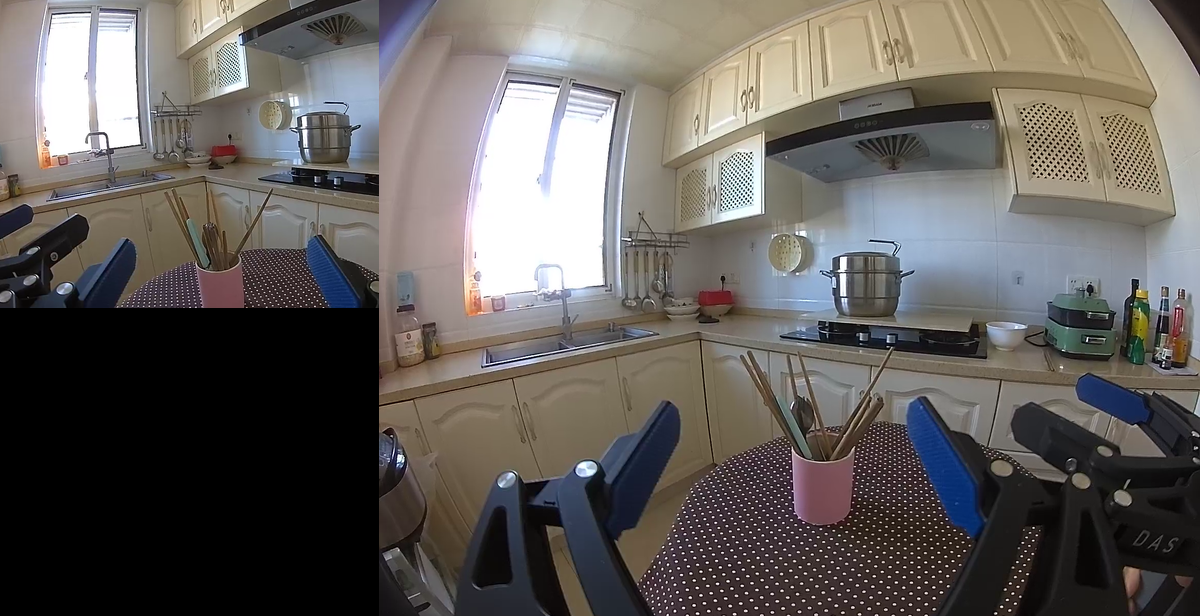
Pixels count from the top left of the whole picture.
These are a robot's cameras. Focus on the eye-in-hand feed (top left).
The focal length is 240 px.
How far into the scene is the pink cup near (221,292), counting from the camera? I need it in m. around 0.346 m
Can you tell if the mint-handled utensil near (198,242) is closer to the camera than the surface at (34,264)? no
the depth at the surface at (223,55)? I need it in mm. around 1635 mm
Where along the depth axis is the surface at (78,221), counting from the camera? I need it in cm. around 13.6 cm
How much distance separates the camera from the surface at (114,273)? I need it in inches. around 3.4 in
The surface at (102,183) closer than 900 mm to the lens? no
